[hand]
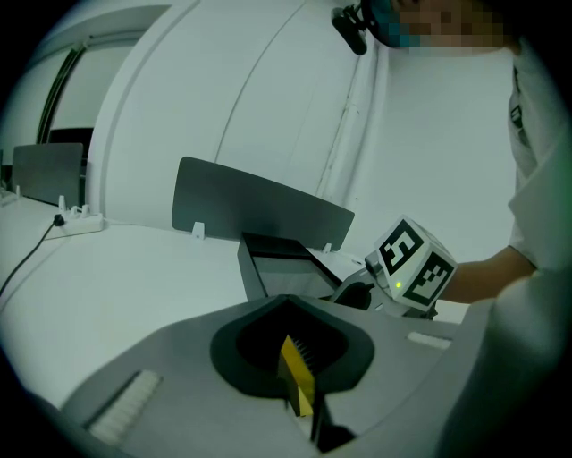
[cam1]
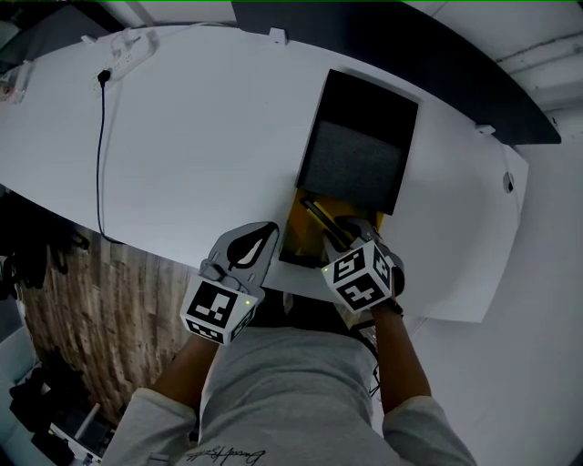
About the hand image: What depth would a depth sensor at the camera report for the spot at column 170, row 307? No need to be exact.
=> About 17 cm
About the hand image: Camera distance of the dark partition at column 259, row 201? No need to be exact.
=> About 46 cm
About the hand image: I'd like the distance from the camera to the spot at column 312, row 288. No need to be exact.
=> About 27 cm
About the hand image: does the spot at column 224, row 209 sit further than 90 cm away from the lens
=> No
